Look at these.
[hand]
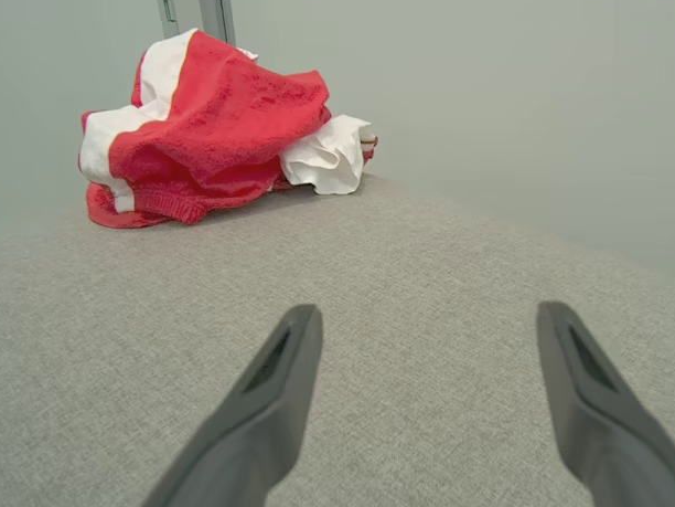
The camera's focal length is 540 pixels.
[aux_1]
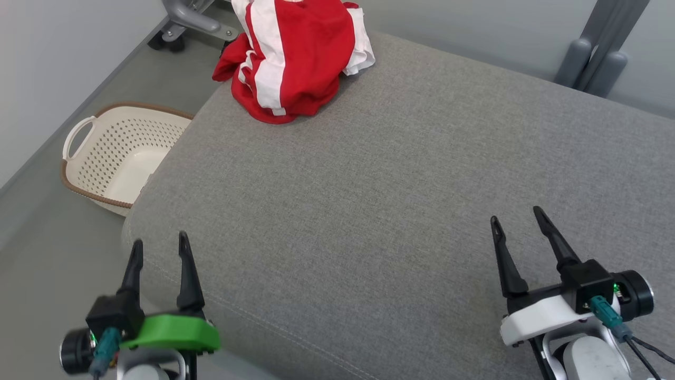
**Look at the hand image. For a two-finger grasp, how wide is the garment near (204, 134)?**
~8.0 inches

